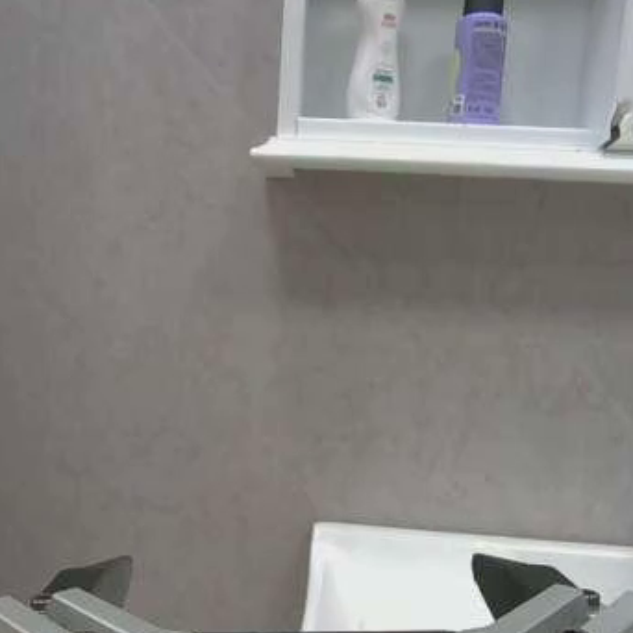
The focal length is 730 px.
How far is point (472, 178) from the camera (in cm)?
71.3
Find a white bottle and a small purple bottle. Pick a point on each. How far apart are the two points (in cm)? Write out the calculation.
White bottle: pixel (371, 97), depth ≈ 64.0 cm
Small purple bottle: pixel (482, 30), depth ≈ 62.0 cm
Difference in the image plane ≈ 10.5 cm
Depth difference = 64.0 − 62.0 = 2.0 cm
Distance = √(difference in the image plane² + depth difference²) = √(10.5² + 2.0²) = 10.7 cm
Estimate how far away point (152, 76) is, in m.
0.724
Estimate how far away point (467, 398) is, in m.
0.759
